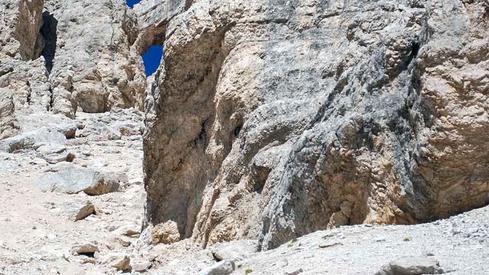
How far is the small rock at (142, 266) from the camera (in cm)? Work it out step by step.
Edges: (130, 265), (151, 265)
Physical size ≈ 34.7 cm
Size in the image = 151 - 130 = 21 px
Focal length ≈ 820 px
Depth = focal length × physical size / size in the image = 820 × 34.7 / 21 = 1355.0 cm
